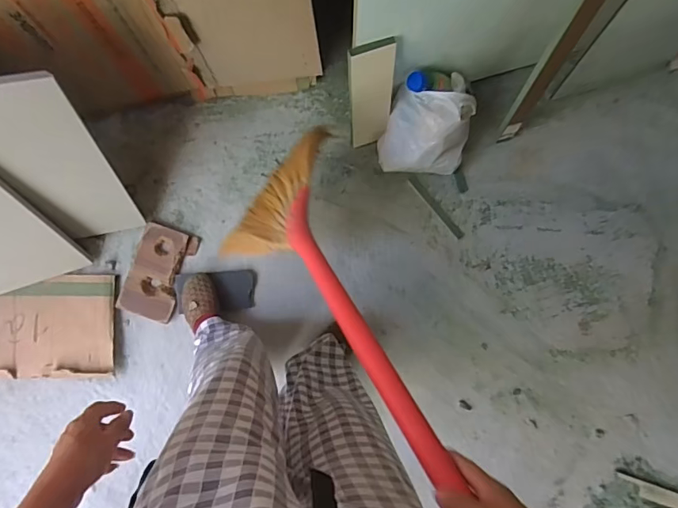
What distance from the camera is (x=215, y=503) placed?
40.0cm

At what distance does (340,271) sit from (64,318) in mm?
683

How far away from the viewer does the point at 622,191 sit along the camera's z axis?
4.257 ft

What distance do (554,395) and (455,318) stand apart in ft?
1.080

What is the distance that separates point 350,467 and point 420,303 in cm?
63.0

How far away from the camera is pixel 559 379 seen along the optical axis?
1221 mm

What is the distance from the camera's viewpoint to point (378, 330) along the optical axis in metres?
1.183

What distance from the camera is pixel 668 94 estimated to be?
4.236 feet

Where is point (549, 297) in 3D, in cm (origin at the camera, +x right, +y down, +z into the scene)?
(54.9, 11.5, 122.3)

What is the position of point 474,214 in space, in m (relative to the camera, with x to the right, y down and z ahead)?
(0.354, -0.104, 1.221)

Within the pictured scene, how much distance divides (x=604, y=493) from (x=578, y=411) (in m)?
0.241

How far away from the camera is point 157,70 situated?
1019mm

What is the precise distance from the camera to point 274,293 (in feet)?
3.841

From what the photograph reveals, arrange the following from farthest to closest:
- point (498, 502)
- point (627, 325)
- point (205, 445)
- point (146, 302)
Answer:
point (627, 325) > point (146, 302) > point (205, 445) > point (498, 502)

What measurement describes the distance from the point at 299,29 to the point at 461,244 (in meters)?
0.639

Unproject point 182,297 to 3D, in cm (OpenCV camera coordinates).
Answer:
(-37.6, 10.6, 112.6)

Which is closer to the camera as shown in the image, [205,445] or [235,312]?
[205,445]

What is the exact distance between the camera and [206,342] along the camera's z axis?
3.319 ft

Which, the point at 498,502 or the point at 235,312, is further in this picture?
the point at 235,312

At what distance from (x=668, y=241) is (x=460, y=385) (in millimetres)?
684

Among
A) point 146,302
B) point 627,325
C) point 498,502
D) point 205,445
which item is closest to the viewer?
point 498,502

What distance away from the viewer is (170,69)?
40.18 inches

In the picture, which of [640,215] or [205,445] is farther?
[640,215]
